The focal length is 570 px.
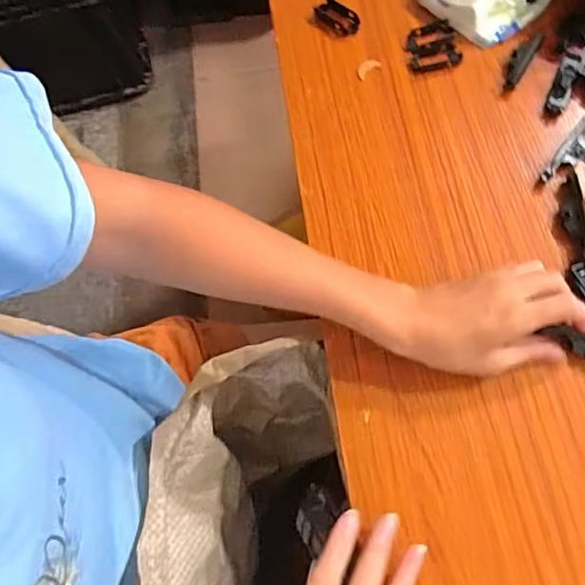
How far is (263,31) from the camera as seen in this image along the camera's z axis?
4.395 feet

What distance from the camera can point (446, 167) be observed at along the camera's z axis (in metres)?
0.47

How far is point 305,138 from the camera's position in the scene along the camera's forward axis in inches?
19.98

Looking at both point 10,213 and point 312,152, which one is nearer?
point 10,213

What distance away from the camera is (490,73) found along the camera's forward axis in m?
0.48

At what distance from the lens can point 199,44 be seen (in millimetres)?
1386

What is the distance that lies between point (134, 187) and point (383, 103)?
24.6cm

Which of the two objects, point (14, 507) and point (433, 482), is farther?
point (433, 482)

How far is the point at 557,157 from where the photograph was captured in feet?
1.43

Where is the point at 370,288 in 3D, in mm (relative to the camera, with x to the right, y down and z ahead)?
(53, -4, 383)

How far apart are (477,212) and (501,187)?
3.2cm

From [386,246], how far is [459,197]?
0.248ft

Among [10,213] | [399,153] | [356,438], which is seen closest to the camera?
[10,213]

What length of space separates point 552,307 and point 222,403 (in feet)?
0.99

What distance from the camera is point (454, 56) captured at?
19.56 inches

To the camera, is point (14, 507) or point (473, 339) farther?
point (473, 339)

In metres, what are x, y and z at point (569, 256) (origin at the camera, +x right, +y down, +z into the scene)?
(0.219, -0.027, 0.422)

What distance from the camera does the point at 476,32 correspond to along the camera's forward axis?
1.630 ft

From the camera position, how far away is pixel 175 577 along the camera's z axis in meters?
0.46

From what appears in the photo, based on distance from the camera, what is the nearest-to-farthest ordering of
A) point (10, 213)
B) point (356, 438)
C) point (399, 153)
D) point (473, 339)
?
1. point (10, 213)
2. point (473, 339)
3. point (356, 438)
4. point (399, 153)

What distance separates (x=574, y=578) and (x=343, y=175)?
32.7 centimetres

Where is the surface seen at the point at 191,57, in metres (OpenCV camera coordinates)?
(-0.246, -0.581, 1.393)

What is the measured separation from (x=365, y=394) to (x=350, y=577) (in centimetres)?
10.7
